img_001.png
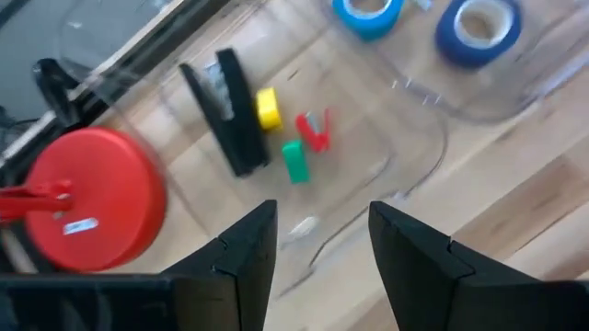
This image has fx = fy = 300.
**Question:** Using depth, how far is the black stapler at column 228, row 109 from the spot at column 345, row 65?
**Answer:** Approx. 122 millimeters

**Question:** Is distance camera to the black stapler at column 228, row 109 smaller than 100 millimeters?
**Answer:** No

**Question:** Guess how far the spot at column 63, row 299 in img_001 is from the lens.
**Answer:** Approx. 35 millimeters

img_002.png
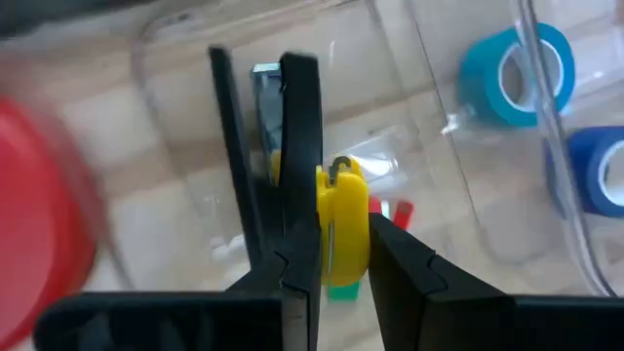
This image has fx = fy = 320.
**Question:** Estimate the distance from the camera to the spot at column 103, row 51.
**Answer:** Approx. 167 millimeters

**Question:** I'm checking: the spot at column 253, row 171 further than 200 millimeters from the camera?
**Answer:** No

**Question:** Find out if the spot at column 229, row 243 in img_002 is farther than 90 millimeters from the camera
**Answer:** Yes

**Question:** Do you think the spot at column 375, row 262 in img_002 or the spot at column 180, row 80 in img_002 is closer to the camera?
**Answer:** The spot at column 375, row 262 in img_002

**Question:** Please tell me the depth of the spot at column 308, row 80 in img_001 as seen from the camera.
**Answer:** Approx. 298 millimeters

